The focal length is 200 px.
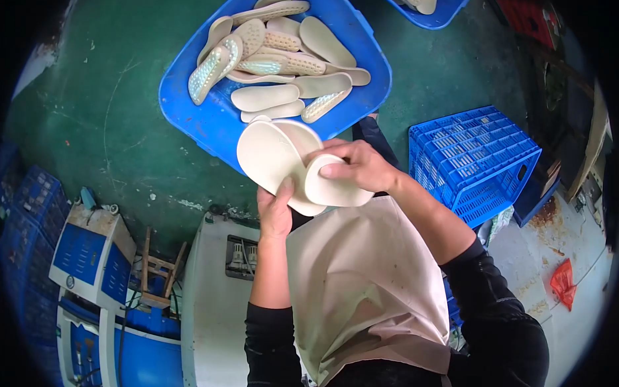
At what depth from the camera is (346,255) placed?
1.490 feet

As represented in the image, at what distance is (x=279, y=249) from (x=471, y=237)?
0.356 meters

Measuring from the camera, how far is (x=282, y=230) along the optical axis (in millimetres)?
377

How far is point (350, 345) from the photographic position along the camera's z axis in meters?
0.350

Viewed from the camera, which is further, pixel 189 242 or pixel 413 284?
pixel 189 242

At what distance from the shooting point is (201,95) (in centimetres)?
50.8

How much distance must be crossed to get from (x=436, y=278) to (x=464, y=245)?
16.0 centimetres

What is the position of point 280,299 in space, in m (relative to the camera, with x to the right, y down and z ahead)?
(-0.055, 0.205, 0.354)

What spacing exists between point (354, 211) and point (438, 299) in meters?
0.312

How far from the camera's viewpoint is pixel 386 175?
0.998 feet

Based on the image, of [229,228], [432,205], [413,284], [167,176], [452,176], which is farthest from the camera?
[229,228]

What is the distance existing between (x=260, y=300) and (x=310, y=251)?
19.6cm

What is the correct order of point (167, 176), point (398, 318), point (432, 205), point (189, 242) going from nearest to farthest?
point (432, 205) < point (398, 318) < point (167, 176) < point (189, 242)

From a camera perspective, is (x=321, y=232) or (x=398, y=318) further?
(x=321, y=232)

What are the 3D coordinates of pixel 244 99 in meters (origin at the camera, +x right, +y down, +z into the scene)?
(-0.215, -0.316, 0.605)

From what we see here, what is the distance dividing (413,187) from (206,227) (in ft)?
3.097

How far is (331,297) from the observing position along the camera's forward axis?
0.407 meters

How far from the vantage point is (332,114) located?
25.03 inches

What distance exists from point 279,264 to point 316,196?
0.148m

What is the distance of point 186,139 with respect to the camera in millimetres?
710

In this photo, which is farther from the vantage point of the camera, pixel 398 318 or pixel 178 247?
pixel 178 247

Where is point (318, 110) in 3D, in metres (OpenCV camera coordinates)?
(0.032, -0.278, 0.643)

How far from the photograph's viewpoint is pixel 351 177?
31.2cm
